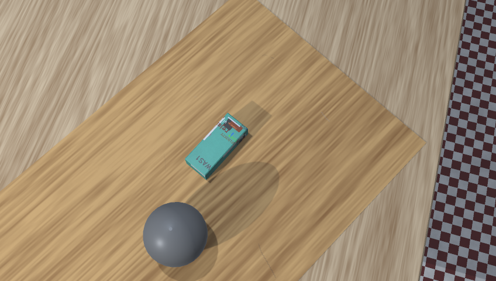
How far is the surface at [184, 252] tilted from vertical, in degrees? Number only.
40
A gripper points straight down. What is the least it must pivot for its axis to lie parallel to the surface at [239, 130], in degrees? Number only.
89
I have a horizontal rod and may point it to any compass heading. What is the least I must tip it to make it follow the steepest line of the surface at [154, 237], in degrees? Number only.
34
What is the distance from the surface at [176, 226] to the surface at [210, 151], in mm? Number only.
91
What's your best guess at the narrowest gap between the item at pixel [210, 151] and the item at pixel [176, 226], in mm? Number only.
34
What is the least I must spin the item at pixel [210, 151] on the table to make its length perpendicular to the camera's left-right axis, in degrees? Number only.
41
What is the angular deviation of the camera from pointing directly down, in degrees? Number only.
19
